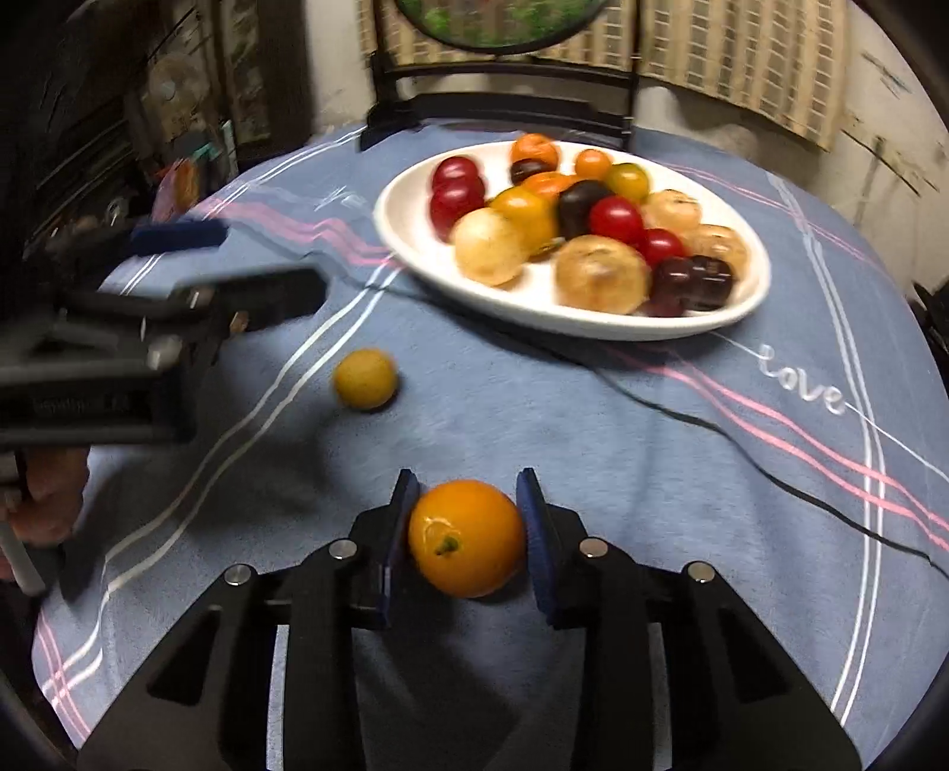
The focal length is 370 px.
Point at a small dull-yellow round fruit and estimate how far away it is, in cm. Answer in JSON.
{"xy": [365, 378], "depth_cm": 14.0}
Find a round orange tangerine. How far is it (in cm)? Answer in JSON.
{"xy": [467, 537], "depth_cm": 8.5}
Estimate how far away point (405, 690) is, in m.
0.083
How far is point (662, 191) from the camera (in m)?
0.205
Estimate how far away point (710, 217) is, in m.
0.208
